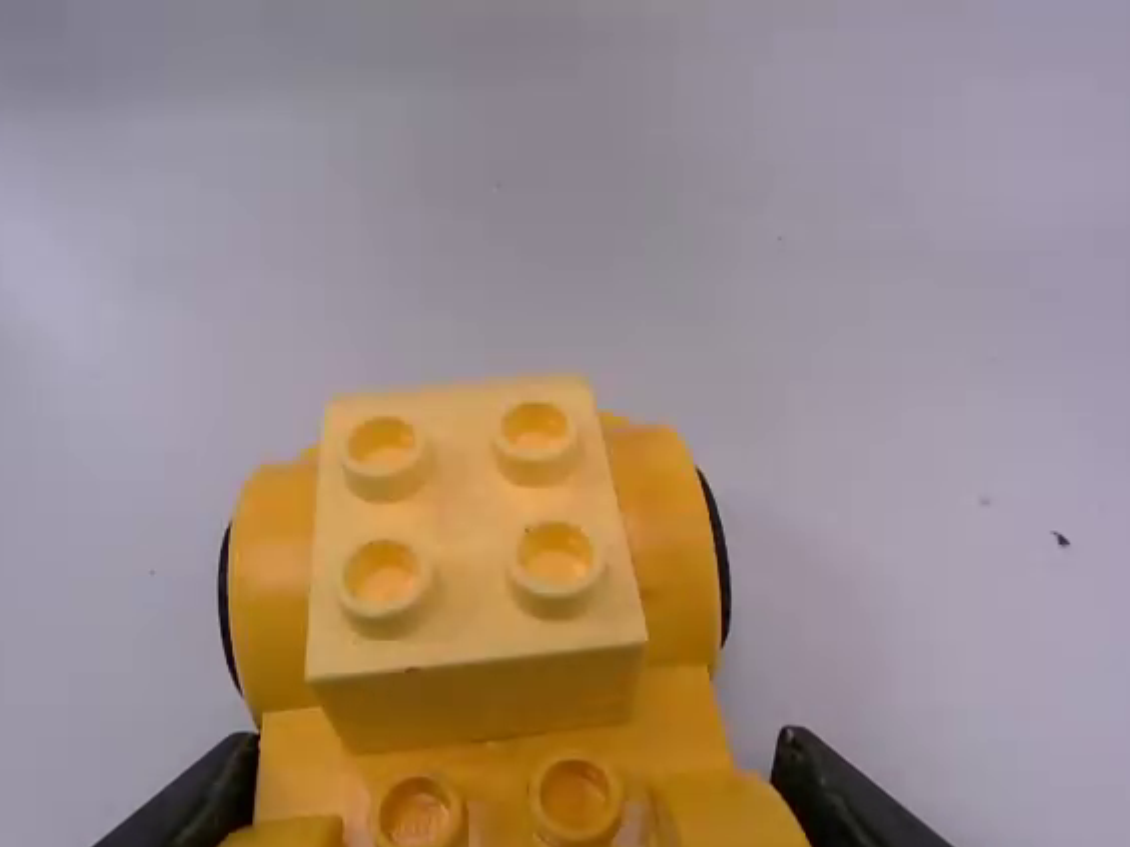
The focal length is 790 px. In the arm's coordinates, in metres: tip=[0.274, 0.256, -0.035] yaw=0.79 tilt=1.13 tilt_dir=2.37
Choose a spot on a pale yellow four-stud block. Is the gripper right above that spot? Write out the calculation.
Pale yellow four-stud block: at (473, 525)
Going straight down, the gripper lands at: (525, 777)
Offset right in the picture ≈ -0.003 m
Offset up in the picture ≈ 0.013 m
Picture right, in the arm's axes = (cos(yaw), sin(yaw)) = (cos(0.79), sin(0.79)) = (0.704, 0.710)
Picture up, in the arm's axes = (-sin(yaw), cos(yaw)) = (-0.710, 0.704)
Move = offset right × picture right + offset up × picture up = -0.003 × (0.704, 0.710) + 0.013 × (-0.710, 0.704) = (-0.011, 0.007) m
New position = tip + move = (0.274, 0.256) + (-0.011, 0.007) = (0.263, 0.263) m
Distance to move = √((-0.011)² + 0.007²) = 0.013 m
Lined up (within 0.02 m)? 0.013 < 0.02, so yes
